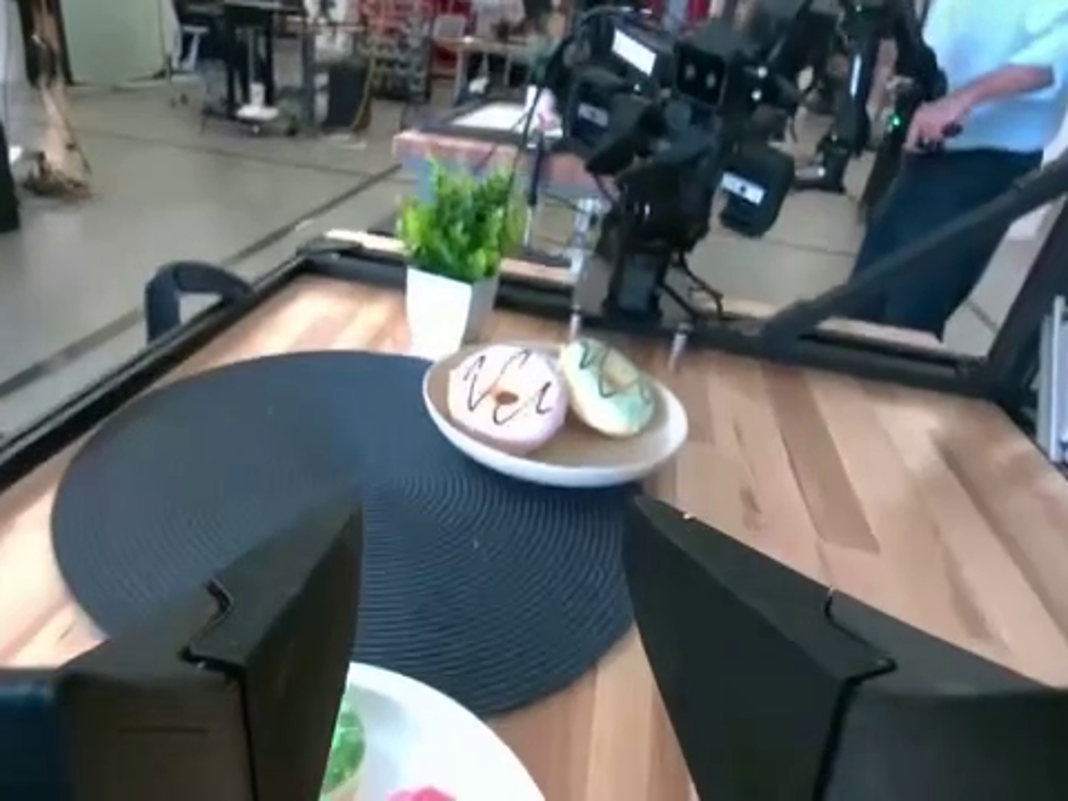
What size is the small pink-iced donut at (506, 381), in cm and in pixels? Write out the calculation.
True size: about 8.7 cm
Edge pixels: (456, 367), (564, 421)
Size in the image = sqrt((564 - 456)^2 + (421 - 367)^2) = 121 px
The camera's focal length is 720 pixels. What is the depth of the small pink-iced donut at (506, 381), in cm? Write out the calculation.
Depth = focal length * true size / size in the image = 720 * 8.7 / 121 = 51.8 cm
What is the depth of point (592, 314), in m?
0.767
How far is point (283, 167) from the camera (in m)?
4.785
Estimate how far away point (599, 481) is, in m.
0.481
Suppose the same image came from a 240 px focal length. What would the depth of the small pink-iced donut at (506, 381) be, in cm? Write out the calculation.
Depth = focal length * true size / size in the image = 240 * 8.7 / 121 = 17.3 cm
